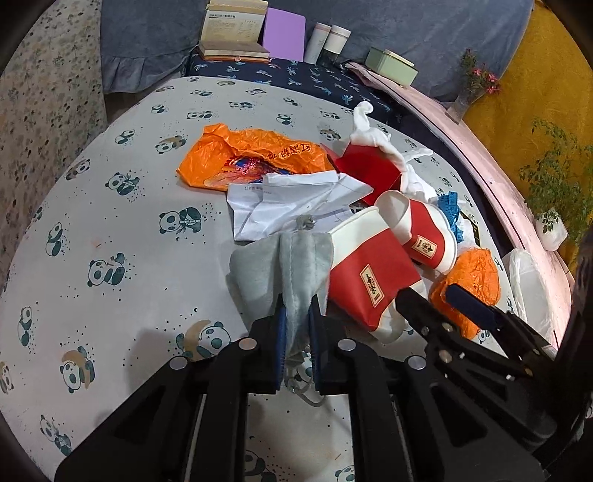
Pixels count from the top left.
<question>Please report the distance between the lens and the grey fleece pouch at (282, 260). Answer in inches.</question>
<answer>4.5 inches from the camera.</answer>
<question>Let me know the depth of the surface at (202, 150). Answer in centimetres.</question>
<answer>Looks like 18.3 centimetres.</answer>
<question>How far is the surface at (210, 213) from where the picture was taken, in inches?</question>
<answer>The surface at (210, 213) sits about 6.7 inches away.</answer>
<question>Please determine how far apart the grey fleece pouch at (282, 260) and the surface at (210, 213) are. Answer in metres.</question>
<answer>Roughly 0.089 metres in a straight line.</answer>
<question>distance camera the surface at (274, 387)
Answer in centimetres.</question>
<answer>The surface at (274, 387) sits about 6.2 centimetres away.</answer>
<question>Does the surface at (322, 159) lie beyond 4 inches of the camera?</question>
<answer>Yes</answer>
